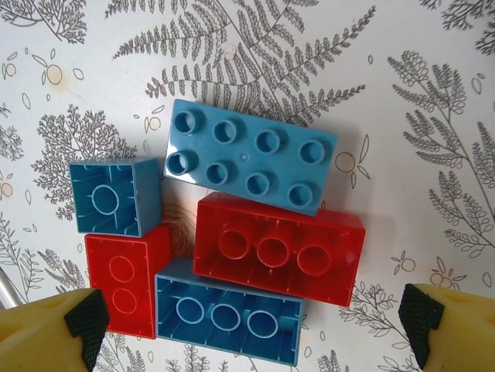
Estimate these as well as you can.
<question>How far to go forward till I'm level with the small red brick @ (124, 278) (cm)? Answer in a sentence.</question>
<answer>The remaining forward travel before the fingers are even with the small red brick @ (124, 278) is 3.7 centimetres.</answer>
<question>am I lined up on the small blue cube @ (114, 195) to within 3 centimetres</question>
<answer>no</answer>
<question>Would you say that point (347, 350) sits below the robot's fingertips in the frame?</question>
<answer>Yes.</answer>
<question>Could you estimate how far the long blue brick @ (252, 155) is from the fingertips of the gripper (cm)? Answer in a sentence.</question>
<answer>From the fingertips, the distance to the long blue brick @ (252, 155) comes to 5.2 centimetres.</answer>
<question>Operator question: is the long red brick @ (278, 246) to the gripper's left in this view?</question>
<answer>no</answer>
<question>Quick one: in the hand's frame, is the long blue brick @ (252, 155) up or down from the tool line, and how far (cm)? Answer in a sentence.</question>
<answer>For the arm to point straight at the long blue brick @ (252, 155), its up/down shift in the end effector's frame is 3.4 centimetres up.</answer>
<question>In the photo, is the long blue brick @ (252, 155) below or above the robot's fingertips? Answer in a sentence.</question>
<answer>The long blue brick @ (252, 155) appears above the robot's fingertips in the photo.</answer>
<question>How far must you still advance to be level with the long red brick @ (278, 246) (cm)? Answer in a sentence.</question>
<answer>The approach-axis offset between the TCP and the long red brick @ (278, 246) is 3.2 centimetres.</answer>
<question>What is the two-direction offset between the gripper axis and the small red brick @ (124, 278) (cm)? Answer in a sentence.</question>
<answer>In the gripper's own frame, pointing the fingers straight at the small red brick @ (124, 278) calls for a shift of 5.8 centimetres left and 2.4 centimetres down.</answer>
